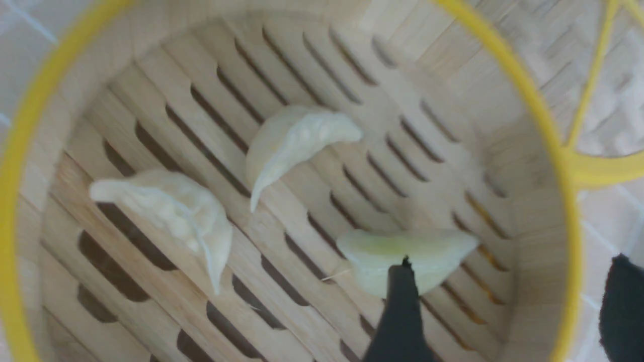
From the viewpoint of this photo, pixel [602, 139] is 0.268m away.
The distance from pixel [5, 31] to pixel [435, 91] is 0.188m.
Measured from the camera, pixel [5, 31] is 0.183m away.
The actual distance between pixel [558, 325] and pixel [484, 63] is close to 0.120m.
